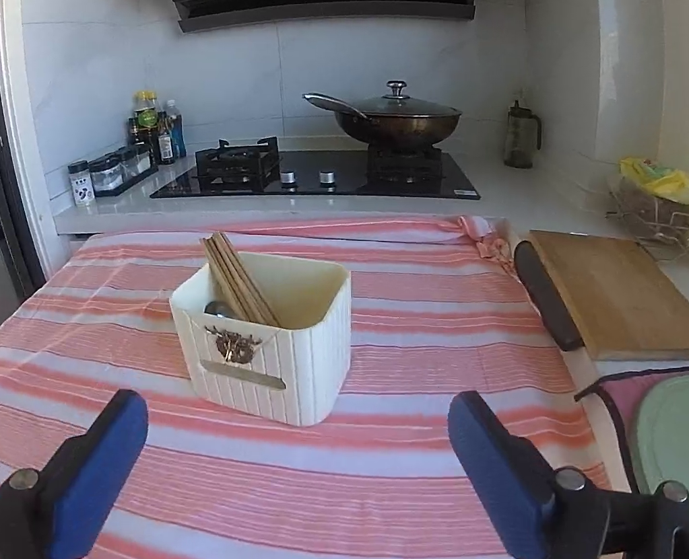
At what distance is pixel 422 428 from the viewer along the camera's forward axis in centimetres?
39.4

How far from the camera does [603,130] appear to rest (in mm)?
717

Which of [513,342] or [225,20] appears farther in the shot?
[225,20]

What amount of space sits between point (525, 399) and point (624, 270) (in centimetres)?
28.7

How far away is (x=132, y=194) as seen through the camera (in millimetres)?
932

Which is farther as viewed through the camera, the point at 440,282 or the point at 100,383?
the point at 440,282

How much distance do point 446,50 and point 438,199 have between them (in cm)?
60.1

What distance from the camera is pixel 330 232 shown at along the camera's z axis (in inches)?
29.71

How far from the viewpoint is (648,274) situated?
505 millimetres

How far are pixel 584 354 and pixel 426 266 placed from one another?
0.331 metres

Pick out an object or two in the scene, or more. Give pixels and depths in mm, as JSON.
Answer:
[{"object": "chopsticks", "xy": [239, 277], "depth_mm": 443}, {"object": "wooden cutting board", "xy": [620, 295], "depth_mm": 457}, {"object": "lidded wok", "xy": [394, 122], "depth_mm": 848}]

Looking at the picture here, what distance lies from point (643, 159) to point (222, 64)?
1.217 meters

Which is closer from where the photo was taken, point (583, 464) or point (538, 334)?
point (583, 464)

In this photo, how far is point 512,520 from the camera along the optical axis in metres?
0.074

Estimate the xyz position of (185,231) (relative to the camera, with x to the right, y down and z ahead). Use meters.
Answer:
(-0.314, -0.095, 0.775)

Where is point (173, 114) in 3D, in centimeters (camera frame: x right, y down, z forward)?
(-54.9, -54.5, 119.6)

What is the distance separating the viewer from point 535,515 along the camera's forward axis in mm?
67

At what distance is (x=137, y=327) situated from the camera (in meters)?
0.533
